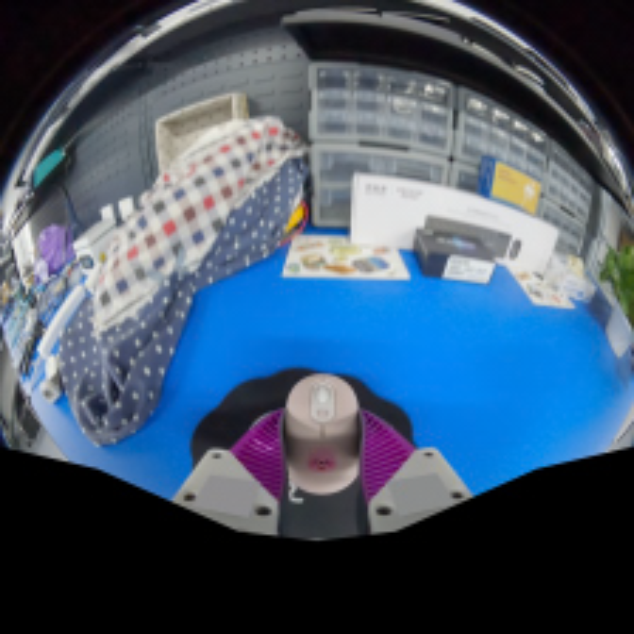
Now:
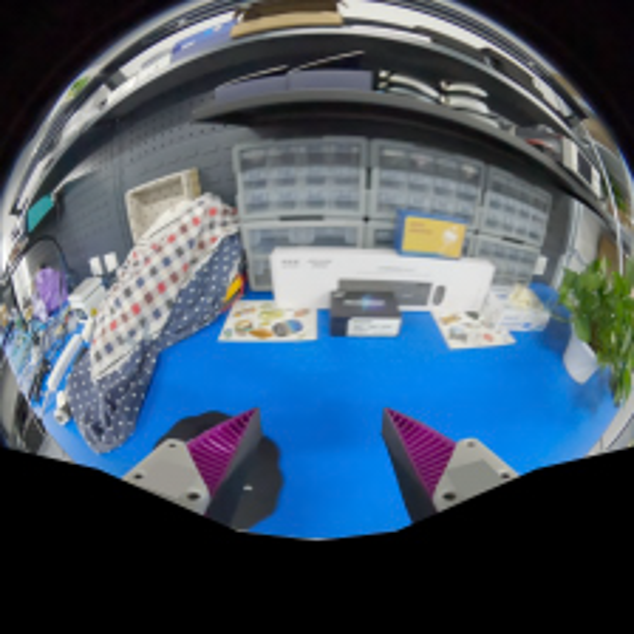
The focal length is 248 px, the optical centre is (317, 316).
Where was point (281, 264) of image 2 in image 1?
[365, 189]
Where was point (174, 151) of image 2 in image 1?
[218, 81]
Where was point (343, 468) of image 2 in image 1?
[482, 431]
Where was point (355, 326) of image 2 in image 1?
[452, 267]
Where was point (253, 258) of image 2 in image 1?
[320, 186]
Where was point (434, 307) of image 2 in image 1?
[510, 261]
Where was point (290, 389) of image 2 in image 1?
[397, 334]
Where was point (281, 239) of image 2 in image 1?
[360, 165]
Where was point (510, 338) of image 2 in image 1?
[570, 303]
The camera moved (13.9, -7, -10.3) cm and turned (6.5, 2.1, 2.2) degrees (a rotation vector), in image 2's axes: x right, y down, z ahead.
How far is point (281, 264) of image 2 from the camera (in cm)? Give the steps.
Same point in image 1: (365, 189)
Lens distortion: too large to triangulate
Depth by eye ≈ 52.5 cm
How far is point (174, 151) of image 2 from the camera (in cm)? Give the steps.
Same point in image 1: (218, 81)
Lens distortion: too large to triangulate
Depth by eye ≈ 53.5 cm
